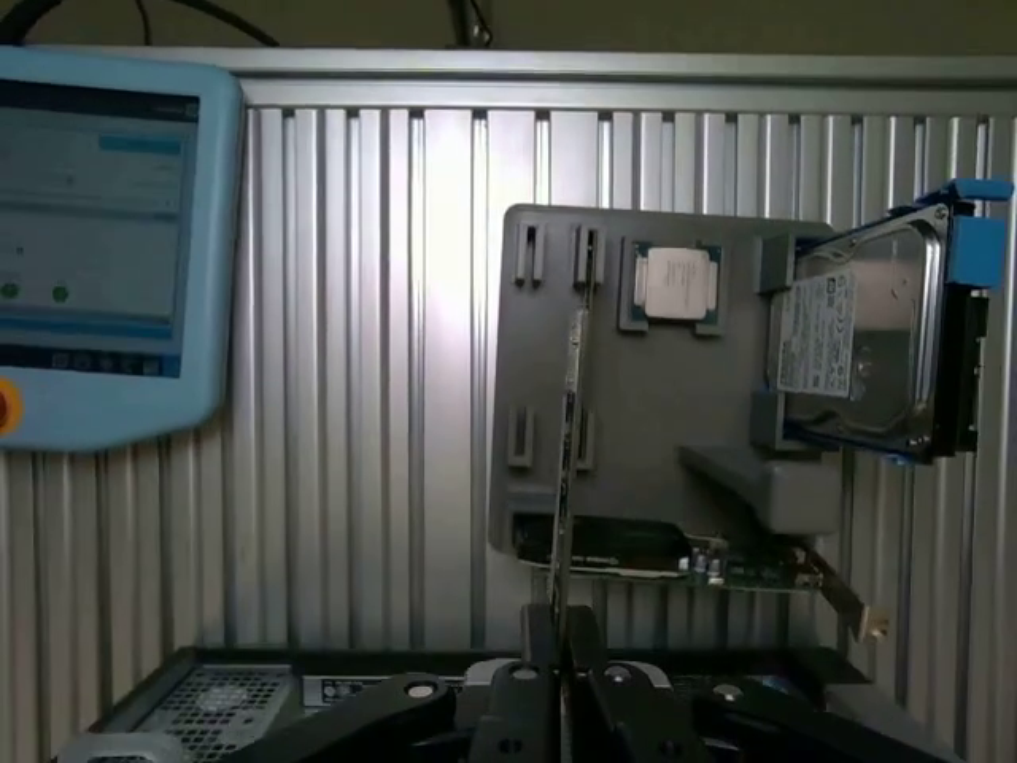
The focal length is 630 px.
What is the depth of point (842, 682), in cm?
35.4
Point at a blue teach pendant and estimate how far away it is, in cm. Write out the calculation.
Position in the image: (96, 240)
Opposite edges: (121, 58), (121, 444)
Size in the image = 444 − 58 = 386 px
Physical size ≈ 22.3 cm
Depth = focal length × physical size ÷ size in the image = 630 × 22.3 ÷ 386 = 36.4 cm
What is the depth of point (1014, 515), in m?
0.410
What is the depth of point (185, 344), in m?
0.354
